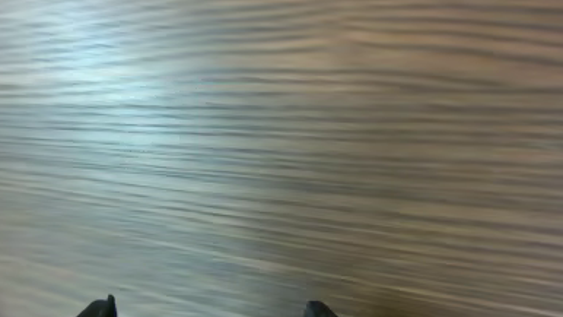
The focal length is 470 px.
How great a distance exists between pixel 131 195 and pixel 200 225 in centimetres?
2.3

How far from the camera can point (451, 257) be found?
0.10 m

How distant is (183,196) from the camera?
123mm

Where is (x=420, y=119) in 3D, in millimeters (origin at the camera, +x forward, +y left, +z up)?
(106, -29, 8)

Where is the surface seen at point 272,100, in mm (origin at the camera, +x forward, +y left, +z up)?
(116, 3, 14)

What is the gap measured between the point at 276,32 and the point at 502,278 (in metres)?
0.07

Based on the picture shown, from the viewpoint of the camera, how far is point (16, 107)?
0.14m

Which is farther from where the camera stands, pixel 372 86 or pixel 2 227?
pixel 2 227

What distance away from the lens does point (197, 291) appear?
0.12 meters

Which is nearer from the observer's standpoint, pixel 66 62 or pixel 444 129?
pixel 444 129

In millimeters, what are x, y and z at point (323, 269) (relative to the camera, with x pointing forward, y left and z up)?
(112, -9, -26)

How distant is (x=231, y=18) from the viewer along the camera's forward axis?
0.12 metres

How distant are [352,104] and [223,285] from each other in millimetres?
54

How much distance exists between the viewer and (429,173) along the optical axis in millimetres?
105

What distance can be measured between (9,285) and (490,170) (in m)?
0.14

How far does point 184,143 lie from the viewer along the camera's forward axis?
123mm

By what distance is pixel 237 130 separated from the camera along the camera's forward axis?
118 mm

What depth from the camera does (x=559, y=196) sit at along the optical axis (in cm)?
9.9

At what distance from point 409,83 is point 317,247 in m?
0.04

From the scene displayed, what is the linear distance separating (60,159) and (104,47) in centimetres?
3.7
